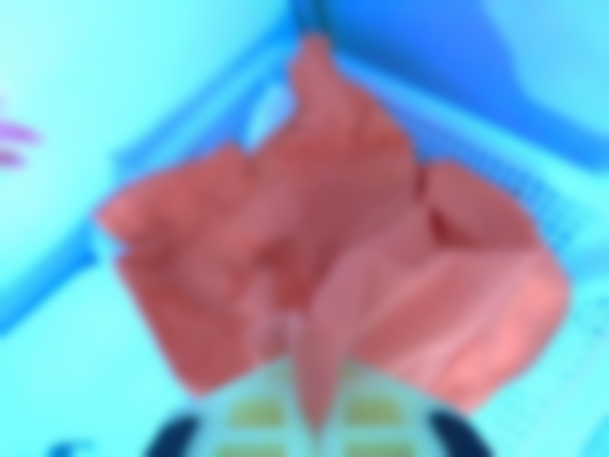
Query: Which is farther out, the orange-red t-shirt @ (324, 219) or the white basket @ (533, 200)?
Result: the orange-red t-shirt
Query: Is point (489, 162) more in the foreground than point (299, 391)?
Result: no
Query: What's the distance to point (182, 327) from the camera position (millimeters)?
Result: 277 millimeters
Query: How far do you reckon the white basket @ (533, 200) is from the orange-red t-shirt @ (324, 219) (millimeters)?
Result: 159 millimeters
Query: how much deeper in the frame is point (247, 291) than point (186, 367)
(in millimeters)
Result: 47 millimeters
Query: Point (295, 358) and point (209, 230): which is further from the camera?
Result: point (209, 230)
